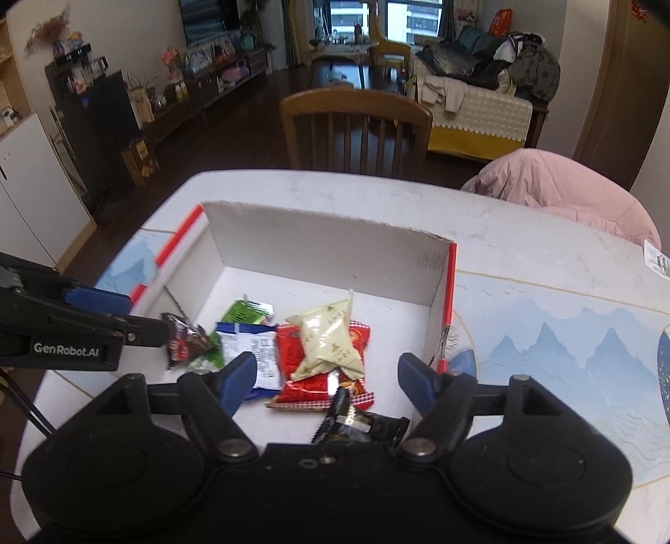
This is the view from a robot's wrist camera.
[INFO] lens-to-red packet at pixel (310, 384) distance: 270 millimetres
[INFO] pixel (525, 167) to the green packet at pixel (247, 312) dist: 664 millimetres
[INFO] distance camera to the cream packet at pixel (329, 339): 256 millimetres
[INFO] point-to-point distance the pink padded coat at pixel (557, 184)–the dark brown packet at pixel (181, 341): 771 millimetres
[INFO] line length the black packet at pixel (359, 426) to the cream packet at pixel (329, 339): 78 millimetres
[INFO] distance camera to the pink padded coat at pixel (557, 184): 542 millimetres
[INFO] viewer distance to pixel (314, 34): 3504 millimetres
